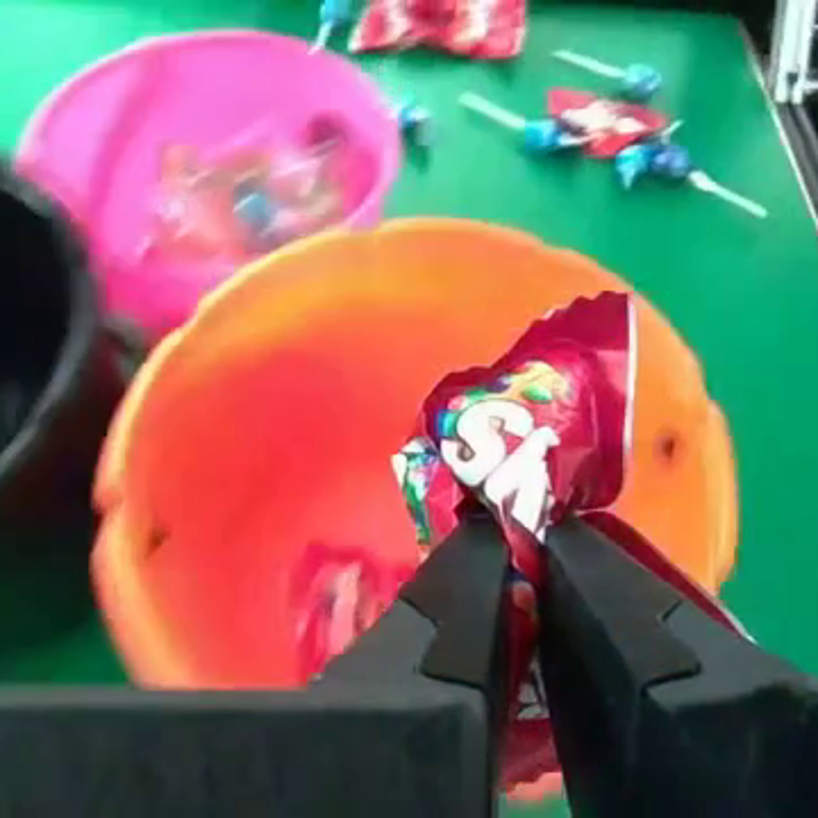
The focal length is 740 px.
Input: I'm wondering how far the orange bucket at 266,412 is from the red packet at 616,123. (in m)
Output: 0.334 m
Input: What's the span of the red packet at 616,123 along its longest direction, in m?
Output: 0.067 m
Input: Estimate the distance between the camera and the red packet at 616,123. (in m)
Output: 0.482 m
